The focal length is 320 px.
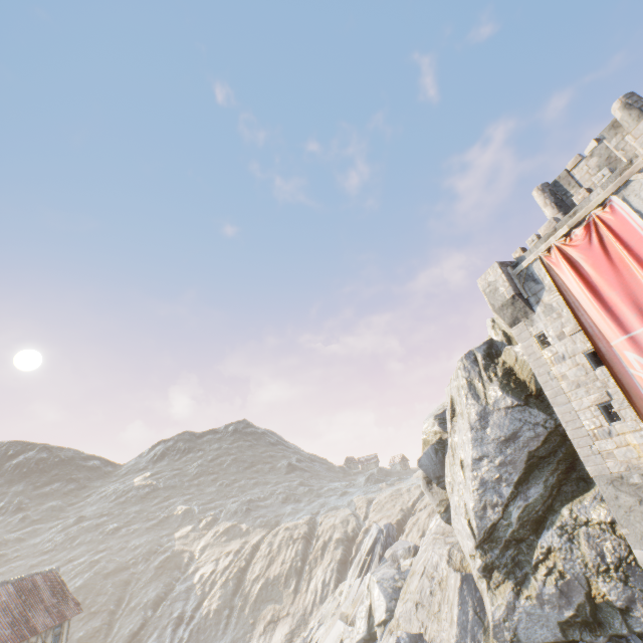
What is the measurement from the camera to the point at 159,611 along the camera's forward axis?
4250cm

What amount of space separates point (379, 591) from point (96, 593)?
153 feet

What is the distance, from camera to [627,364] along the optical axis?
10922 mm

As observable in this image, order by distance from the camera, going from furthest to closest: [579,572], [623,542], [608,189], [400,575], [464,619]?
[400,575] → [464,619] → [579,572] → [623,542] → [608,189]

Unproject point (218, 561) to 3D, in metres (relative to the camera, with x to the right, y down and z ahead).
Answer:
(-16.74, 38.94, 52.25)

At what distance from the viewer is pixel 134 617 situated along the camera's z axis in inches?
1647

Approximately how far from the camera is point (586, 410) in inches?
484

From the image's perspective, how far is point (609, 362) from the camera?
11.5 meters

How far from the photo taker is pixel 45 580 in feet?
76.2

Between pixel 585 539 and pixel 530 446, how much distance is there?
3.80 metres

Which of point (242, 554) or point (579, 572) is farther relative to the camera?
point (242, 554)

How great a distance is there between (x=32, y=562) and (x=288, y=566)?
50838 mm

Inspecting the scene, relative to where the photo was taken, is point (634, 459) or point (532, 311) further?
point (532, 311)

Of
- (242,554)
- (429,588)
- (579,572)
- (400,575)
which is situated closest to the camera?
(579,572)

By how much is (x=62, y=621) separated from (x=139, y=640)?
79.1ft

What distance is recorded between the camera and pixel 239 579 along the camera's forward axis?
4659 centimetres

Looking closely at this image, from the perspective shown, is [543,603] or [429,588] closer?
[543,603]

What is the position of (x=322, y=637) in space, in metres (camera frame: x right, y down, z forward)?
(0.05, 31.19, 31.73)

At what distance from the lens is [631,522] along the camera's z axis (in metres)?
11.1

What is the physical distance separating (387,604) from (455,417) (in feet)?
52.0

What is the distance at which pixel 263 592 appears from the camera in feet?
140

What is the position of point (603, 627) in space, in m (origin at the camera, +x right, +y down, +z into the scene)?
(11.35, 12.33, 12.95)

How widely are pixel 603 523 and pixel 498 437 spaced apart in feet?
15.8
